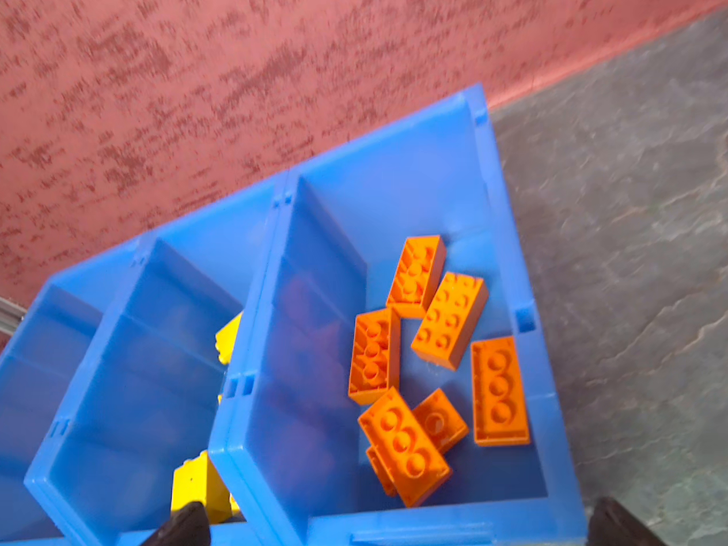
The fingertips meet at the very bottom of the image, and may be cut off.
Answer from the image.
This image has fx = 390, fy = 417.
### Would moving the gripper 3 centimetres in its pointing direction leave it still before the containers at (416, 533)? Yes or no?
yes

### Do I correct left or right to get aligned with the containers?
right

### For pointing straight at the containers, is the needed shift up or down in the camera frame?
down

